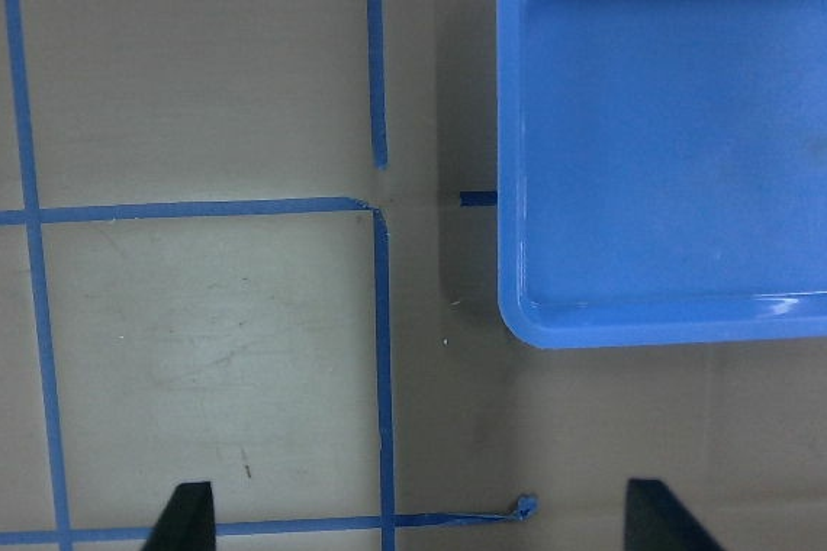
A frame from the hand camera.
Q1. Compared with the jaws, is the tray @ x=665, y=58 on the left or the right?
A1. right

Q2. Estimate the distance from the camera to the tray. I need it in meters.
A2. 0.460

